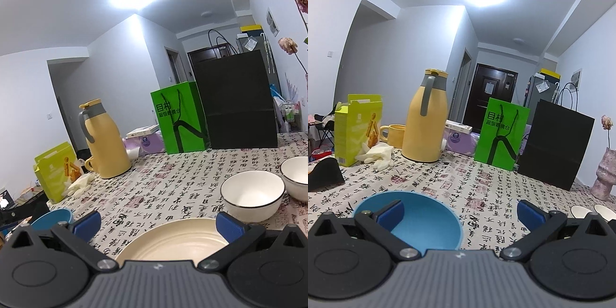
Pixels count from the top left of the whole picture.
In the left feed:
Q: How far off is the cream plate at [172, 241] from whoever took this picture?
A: 0.26 m
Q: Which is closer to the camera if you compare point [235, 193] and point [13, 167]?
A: Point [235, 193]
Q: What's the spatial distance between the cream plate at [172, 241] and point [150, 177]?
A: 0.34 m
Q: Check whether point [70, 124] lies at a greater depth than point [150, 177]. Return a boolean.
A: True
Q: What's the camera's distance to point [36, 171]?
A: 0.58 m
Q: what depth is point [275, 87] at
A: 2.15 m
